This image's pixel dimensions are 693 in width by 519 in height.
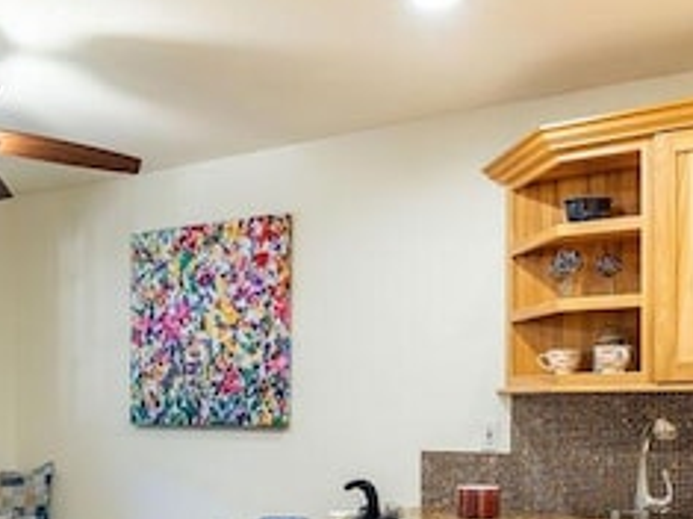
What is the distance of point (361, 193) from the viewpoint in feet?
12.4

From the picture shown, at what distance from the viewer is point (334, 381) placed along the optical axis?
371 centimetres

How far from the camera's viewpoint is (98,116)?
3639 mm

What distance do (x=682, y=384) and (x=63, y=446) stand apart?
3114 mm

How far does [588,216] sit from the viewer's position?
301cm

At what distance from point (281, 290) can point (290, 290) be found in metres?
0.04

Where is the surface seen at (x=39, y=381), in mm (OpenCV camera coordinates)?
(-1588, 646, 4688)

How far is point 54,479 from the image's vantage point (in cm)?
453

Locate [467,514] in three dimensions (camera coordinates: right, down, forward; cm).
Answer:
(41, 86, 298)

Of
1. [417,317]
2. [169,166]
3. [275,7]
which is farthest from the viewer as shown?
[169,166]

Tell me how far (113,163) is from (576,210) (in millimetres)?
1484

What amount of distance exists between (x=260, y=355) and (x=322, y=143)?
0.92 m

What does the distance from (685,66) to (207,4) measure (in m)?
1.55

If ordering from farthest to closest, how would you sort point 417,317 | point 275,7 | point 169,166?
1. point 169,166
2. point 417,317
3. point 275,7

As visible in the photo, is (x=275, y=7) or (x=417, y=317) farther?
(x=417, y=317)

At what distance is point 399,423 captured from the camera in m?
3.52

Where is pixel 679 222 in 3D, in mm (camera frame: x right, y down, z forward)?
(989, -97, 2758)

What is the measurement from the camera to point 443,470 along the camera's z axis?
3358mm

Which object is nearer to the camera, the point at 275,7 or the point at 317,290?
the point at 275,7

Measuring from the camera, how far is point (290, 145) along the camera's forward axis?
13.1 feet

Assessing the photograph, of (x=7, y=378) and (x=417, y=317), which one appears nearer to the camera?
(x=417, y=317)

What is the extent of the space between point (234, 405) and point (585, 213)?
1762mm

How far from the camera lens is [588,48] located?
2.98 m
